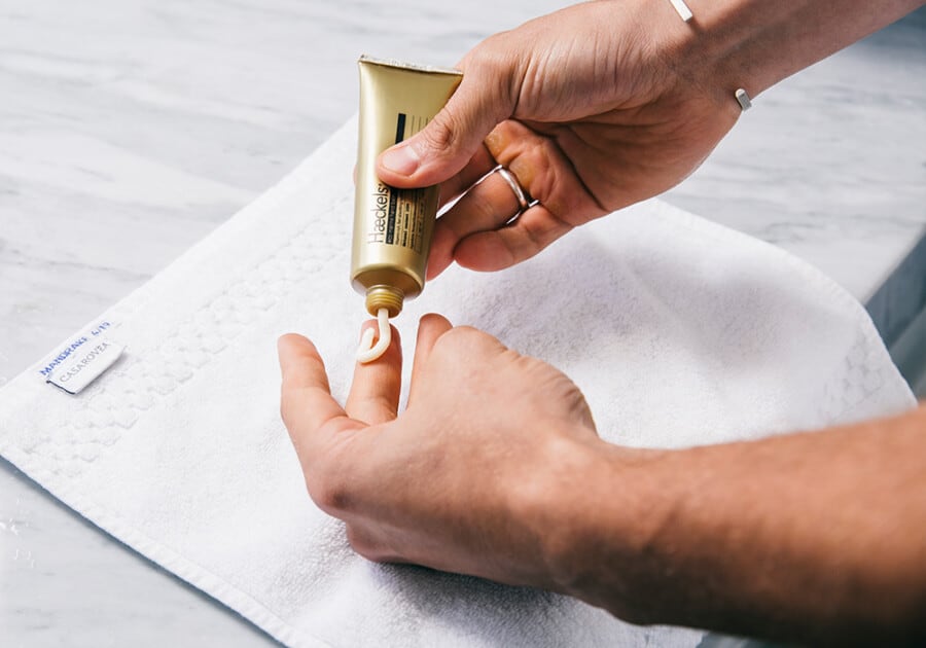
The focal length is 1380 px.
- the product tube held upside down located at x=382, y=203 depth (from camera): 55.2 cm.
- deeper of the spot at x=201, y=24 and the spot at x=809, y=351: The spot at x=201, y=24.
- the spot at x=775, y=385 vs the spot at x=333, y=73 nearer: The spot at x=775, y=385.
- the towel label depth estimate: 56.5 cm.
- point-to-point distance the towel label located at x=82, y=360–the product tube held upside down located at x=382, y=203: 14.0 cm.
